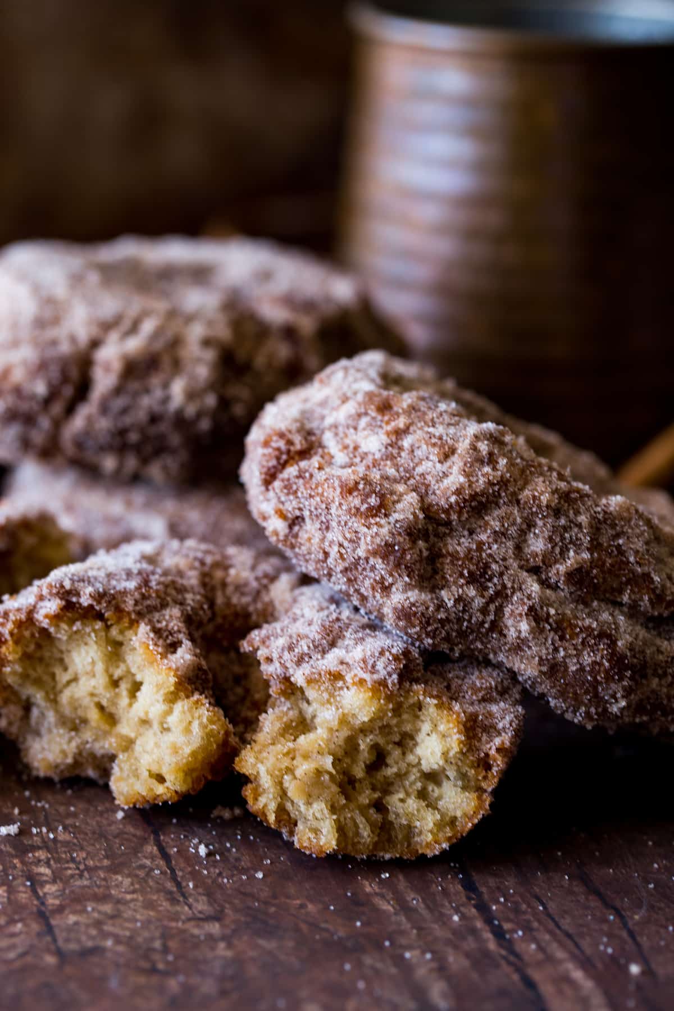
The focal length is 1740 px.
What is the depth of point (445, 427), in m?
0.217
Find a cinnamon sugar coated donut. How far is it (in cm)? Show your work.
Location: (372, 735)
Endpoints: (245, 646), (491, 793)
Size in pixels = √((491 - 245)² + (793 - 646)²) = 287 px
Actual size ≈ 3.5 cm
Depth = focal length · actual size / size in pixels = 1740 · 3.5 / 287 = 21.2 cm
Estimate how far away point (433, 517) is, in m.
0.212
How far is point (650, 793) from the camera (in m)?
0.231
